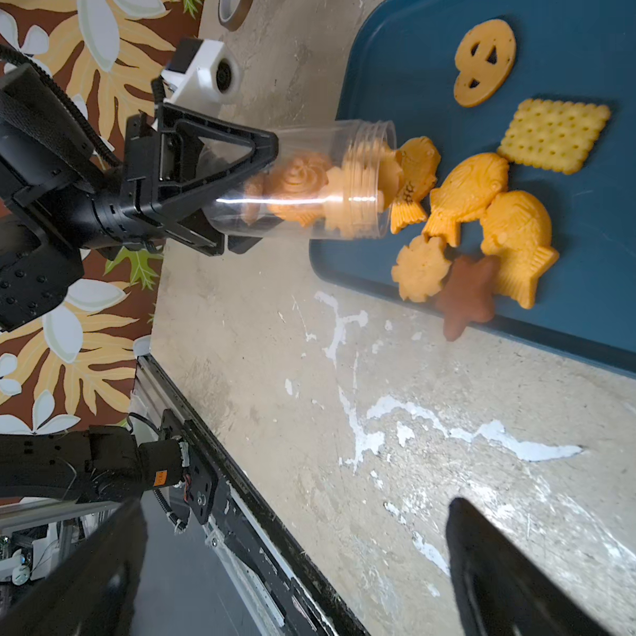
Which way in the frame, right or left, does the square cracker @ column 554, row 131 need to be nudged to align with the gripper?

left

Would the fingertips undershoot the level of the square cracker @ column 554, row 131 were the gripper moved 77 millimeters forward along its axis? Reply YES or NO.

YES

